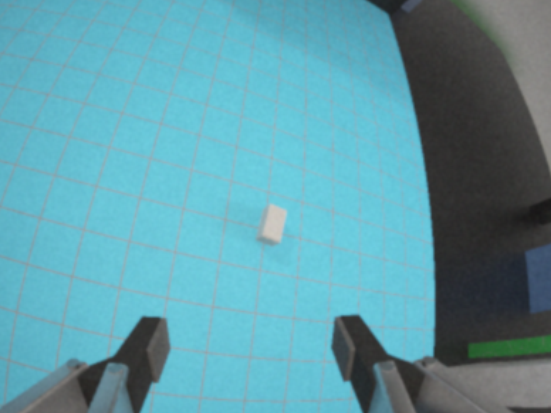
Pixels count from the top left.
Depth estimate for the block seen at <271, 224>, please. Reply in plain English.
Its depth is about 317 millimeters.

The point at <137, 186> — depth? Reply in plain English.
Looks like 286 millimeters.

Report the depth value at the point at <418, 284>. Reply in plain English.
The camera is 419 millimeters from the point at <418, 284>.

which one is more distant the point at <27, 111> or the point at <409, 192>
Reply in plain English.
It's the point at <409, 192>.

